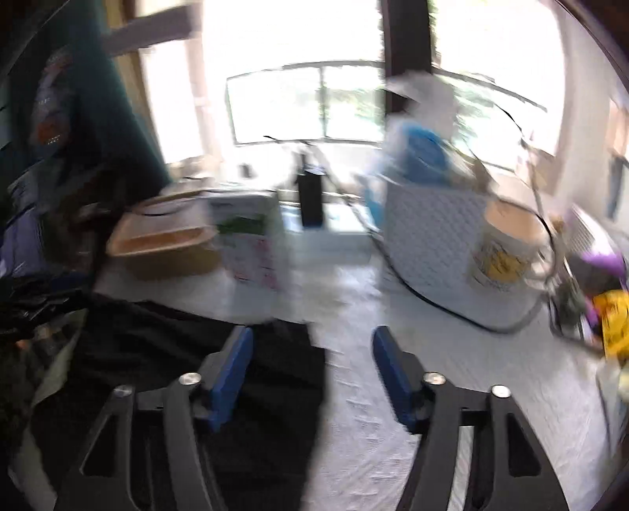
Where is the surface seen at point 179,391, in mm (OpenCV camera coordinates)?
(-44, 41, 64)

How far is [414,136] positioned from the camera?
140mm

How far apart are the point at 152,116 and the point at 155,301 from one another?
318 millimetres

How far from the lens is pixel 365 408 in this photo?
15.0 centimetres

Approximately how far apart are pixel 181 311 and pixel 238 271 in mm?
78

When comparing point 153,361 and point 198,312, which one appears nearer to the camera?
point 153,361

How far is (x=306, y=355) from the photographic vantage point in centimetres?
18.4

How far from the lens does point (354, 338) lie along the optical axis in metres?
0.197

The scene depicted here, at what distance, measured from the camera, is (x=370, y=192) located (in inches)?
7.62

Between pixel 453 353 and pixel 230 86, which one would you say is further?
pixel 230 86

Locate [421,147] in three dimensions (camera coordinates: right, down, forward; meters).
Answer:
(0.074, -0.083, 0.139)

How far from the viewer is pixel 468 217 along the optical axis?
16.1 cm

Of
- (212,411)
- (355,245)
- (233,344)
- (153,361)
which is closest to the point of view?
(212,411)

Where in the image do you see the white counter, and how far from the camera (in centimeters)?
(452, 354), 17.1 centimeters

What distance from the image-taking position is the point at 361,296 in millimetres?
231

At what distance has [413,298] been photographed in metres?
0.221

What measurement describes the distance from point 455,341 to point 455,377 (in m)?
0.035

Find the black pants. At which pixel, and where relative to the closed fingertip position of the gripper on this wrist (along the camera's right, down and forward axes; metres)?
(165, 354), offset (-0.126, 0.037, 0.040)

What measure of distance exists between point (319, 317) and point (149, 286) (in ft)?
0.721
